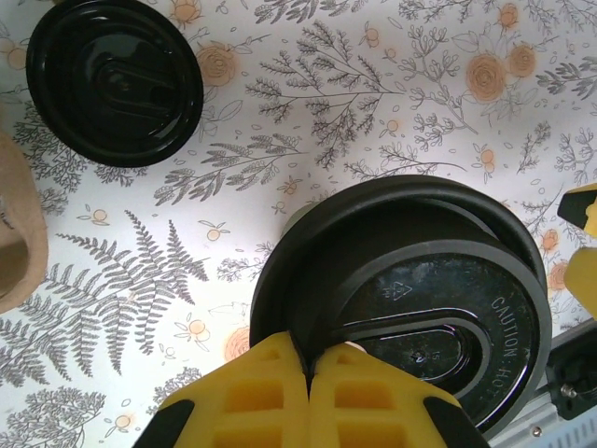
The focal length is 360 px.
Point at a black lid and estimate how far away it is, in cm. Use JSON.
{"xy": [115, 81], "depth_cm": 21.2}
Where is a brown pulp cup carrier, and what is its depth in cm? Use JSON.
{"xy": [23, 233], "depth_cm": 18.9}
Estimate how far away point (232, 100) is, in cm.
25.1
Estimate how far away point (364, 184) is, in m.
0.09
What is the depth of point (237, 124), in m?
0.25
